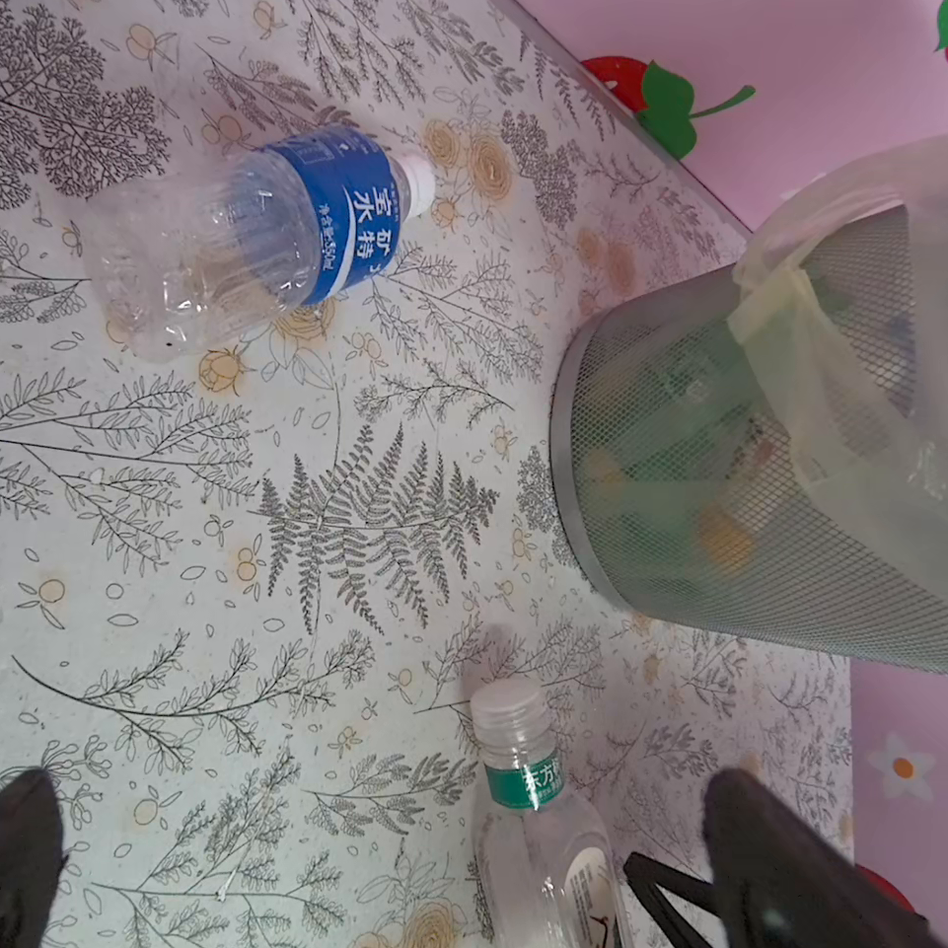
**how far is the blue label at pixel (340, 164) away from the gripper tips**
Approximately 23.2 cm

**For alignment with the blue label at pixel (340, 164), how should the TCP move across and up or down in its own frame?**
Left 1.7 cm, up 5.6 cm

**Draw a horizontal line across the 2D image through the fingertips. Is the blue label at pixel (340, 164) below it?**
No

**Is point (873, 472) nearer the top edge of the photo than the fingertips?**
Yes

